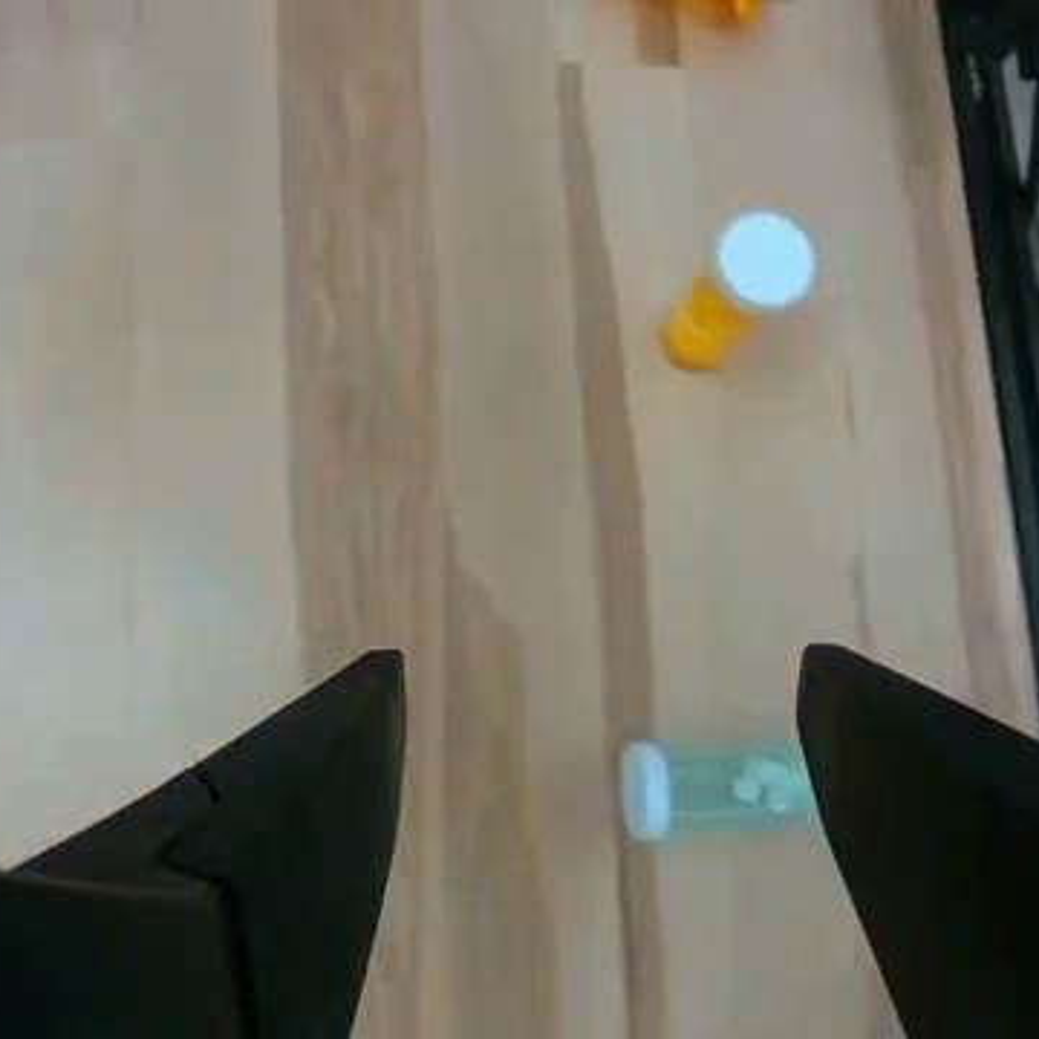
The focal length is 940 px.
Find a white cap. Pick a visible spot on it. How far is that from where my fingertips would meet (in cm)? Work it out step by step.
Where the fingertips would meet: pixel (604, 692), depth: about 11.0 cm
White cap: pixel (769, 255), depth: about 24.5 cm
Ahead = object depth - fingertip depth = 24.5 - 11.0 = 13.5 cm
Right of the fingertips: about 5.6 cm
Down from the fingertips: about -9.1 cm
Straight-line distance = sqrt(ahead^2 + right^2 + down^2) = sqrt(13.5^2 + 5.6^2 + (-9.1)^2) = 17.2 cm
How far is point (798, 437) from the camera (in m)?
0.308
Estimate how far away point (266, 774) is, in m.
0.073
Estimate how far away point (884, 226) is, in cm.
32.3
